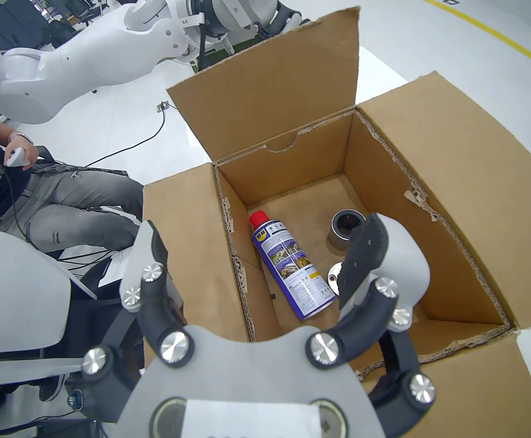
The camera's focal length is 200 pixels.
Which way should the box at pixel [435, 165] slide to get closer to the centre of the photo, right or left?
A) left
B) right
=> A)
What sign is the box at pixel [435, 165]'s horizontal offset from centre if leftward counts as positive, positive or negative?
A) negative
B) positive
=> A)
